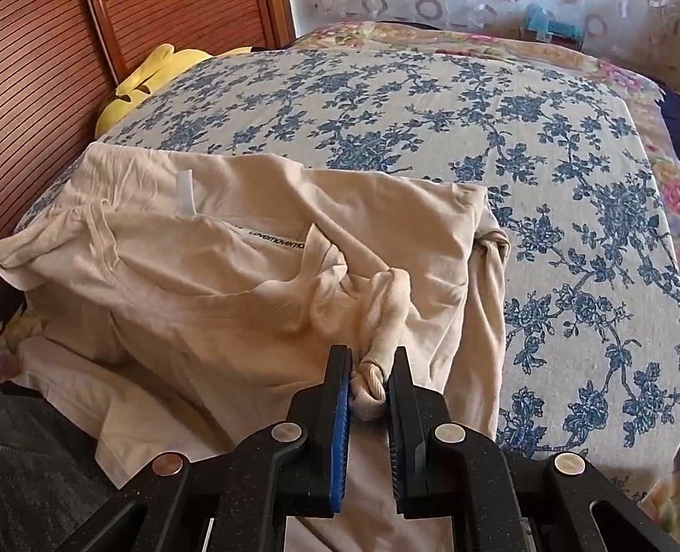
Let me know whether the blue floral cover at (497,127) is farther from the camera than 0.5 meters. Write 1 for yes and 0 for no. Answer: 0
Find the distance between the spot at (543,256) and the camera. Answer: About 0.227 meters
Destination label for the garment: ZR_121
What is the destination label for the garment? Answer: The destination label for the garment is ZR_121.
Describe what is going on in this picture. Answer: A black two-jawed gripper is holding a bunched part of a beige garment. The garment is spread over a surface covered in pale fabric with a blue floral pattern. Brown slatted panels and a yellow plush-looking item are in the background on the left.
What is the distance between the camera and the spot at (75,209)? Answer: About 0.295 meters
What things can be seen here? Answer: A beige garment, a black gripper, a blue floral cover, a yellow plush-looking item, brown slatted panels and a patterned curtain or wall covering can be seen.
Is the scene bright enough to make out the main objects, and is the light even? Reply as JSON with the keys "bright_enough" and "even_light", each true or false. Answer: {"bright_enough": true, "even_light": false}
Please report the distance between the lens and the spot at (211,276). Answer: About 0.230 meters
